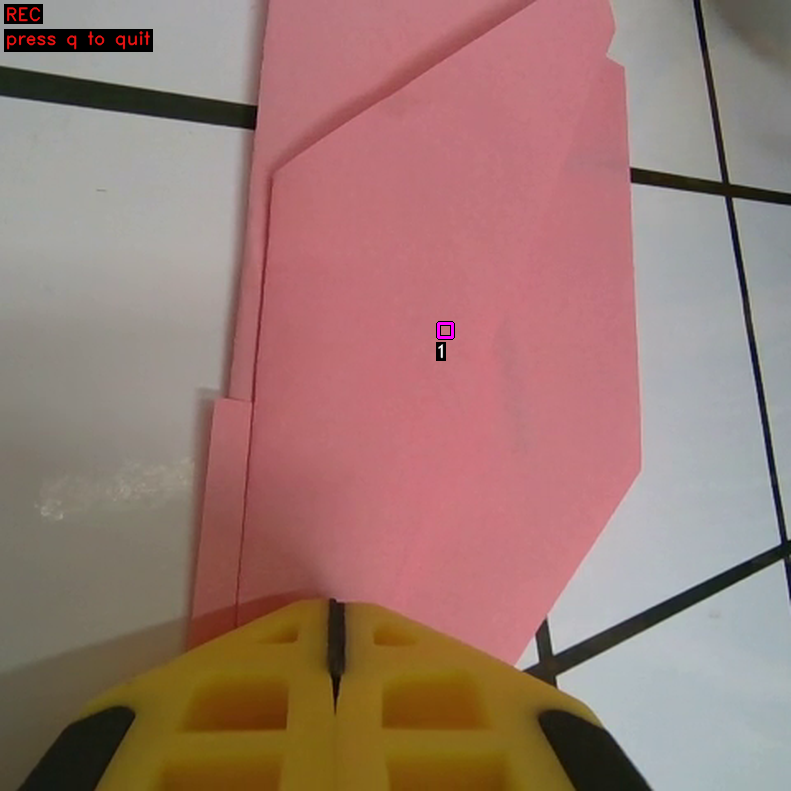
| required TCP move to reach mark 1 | 19 millimeters to the right, 33 millimeters up and 38 millimeters forward |
